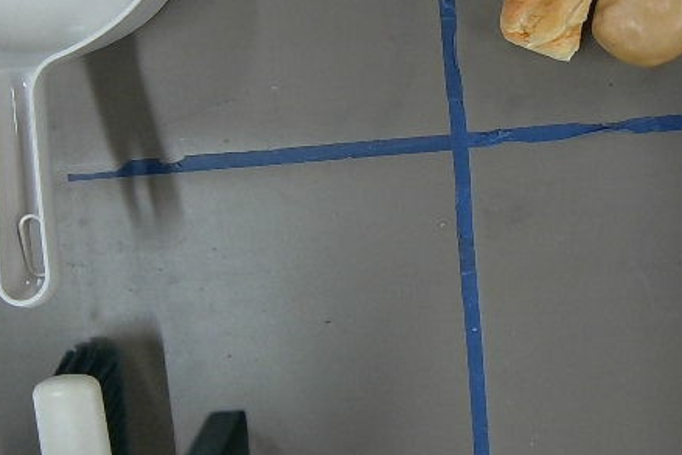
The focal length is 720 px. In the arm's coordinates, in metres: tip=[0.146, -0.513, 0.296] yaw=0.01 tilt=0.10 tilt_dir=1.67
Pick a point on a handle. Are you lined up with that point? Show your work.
Handle: pixel (17, 146)
Going straight down, the gripper lands at: (434, 247)
Error right in the picture ≈ -0.223 m
Error up in the picture ≈ 0.069 m
Picture right, in the arm's axes = (cos(yaw), sin(yaw)) = (cos(0.01), sin(0.01)) = (1.000, 0.010)
Picture up, in the arm's axes = (-sin(yaw), cos(yaw)) = (-0.010, 1.000)
Move = error right · picture right + error up · picture up = -0.223 · (1.000, 0.010) + 0.069 · (-0.010, 1.000) = (-0.224, 0.067) m
Goal = tip + move = (0.146, -0.513) + (-0.224, 0.067) = (-0.078, -0.446) m
Length of the move = √((-0.224)² + 0.067²) = 0.234 m
Lined up (within 0.02 m)? 0.234 ≥ 0.02, so no
